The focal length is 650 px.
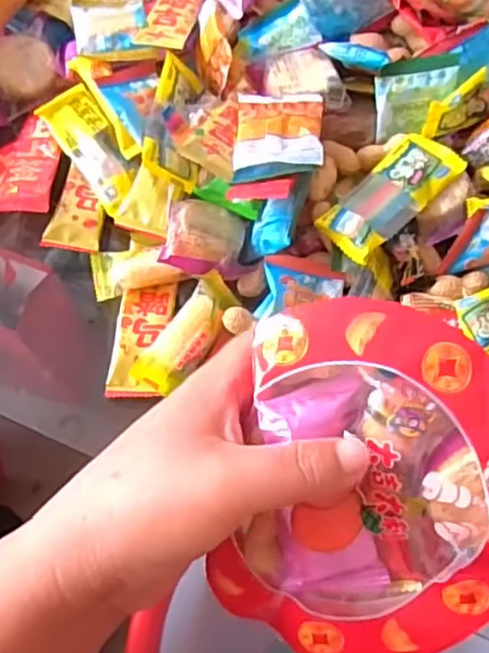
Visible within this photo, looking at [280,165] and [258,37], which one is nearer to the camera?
[280,165]

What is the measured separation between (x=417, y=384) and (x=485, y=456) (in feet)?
0.118

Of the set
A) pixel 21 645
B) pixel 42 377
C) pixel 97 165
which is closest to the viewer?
pixel 21 645

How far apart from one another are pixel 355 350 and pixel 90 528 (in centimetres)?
11.8

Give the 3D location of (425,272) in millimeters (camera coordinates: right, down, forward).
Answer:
(107, -32, 379)

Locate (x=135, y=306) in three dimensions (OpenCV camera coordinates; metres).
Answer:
(-0.063, -0.012, 0.376)

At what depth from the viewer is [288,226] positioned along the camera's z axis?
35.2 cm

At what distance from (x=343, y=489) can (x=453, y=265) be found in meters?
0.188

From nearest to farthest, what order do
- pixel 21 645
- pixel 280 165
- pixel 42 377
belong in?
pixel 21 645 < pixel 280 165 < pixel 42 377

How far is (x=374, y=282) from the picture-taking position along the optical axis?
370mm

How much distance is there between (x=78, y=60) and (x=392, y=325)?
0.278m

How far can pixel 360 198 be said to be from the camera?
36.9cm

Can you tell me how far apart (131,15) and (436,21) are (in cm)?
19.5

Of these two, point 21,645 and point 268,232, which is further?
point 268,232

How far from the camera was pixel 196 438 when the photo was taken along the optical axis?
0.244 metres

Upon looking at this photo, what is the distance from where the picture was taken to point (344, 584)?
273 mm

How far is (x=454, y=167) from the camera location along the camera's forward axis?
37.1 centimetres

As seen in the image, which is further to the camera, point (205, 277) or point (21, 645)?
point (205, 277)

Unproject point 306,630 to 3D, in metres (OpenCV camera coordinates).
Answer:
(0.027, 0.129, 0.279)

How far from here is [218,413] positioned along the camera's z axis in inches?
10.02

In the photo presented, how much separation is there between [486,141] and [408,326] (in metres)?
0.167

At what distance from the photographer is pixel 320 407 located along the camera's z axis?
0.846 ft

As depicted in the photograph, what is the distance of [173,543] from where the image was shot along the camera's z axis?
0.755 feet
